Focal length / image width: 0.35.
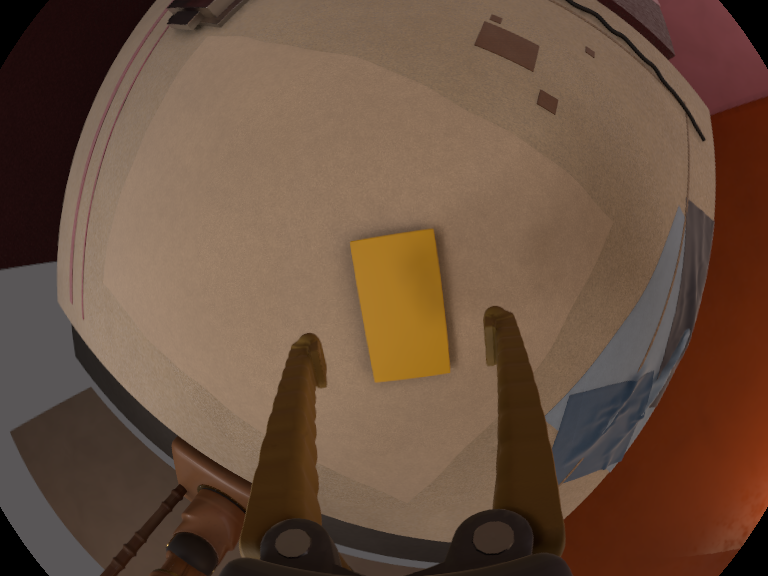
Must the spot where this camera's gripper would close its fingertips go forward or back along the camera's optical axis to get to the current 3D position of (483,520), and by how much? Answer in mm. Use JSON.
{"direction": "back", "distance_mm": 187}

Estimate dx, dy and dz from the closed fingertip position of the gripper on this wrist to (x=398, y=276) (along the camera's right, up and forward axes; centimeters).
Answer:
(0.4, 6.4, 14.5)

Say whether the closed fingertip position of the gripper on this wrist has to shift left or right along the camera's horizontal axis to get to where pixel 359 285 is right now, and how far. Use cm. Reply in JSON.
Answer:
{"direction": "left", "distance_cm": 5.2}

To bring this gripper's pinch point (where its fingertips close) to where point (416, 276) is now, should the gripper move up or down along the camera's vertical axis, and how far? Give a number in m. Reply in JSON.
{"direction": "up", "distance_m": 0.064}

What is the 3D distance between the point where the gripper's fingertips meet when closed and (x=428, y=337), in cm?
16.4

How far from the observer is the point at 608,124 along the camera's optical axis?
1.047ft

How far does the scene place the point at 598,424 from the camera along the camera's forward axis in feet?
1.331

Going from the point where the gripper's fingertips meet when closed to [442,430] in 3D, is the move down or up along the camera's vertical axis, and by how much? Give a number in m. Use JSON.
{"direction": "down", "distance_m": 0.212}

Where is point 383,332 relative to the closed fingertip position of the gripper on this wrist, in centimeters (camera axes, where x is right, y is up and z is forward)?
(-1.7, -1.8, 15.8)

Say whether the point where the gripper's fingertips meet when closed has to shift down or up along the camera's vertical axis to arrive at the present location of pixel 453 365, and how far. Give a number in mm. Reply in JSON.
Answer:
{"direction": "down", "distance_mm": 78}

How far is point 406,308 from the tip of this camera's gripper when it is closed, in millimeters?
152

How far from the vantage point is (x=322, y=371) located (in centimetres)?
19.5

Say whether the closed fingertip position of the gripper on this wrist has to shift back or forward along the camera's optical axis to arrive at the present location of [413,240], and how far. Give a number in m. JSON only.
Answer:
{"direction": "forward", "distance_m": 0.136}

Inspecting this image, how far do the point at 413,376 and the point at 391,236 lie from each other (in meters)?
0.213

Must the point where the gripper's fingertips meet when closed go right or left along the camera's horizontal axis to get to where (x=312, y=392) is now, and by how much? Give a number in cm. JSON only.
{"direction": "left", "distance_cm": 6.4}

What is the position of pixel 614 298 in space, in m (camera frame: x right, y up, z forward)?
(0.436, -0.020, 0.371)

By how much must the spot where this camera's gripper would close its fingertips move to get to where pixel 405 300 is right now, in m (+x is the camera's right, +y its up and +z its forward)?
(0.014, 0.030, 0.149)

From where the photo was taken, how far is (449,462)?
17.36 inches

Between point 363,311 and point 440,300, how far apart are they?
112 mm

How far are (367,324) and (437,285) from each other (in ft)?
0.380
